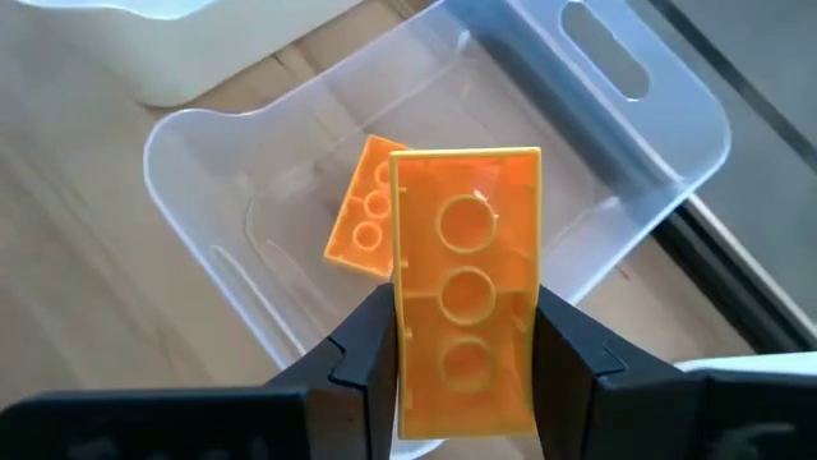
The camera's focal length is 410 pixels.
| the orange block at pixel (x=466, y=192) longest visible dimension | 6 cm. |
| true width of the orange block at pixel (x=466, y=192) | 3 cm. |
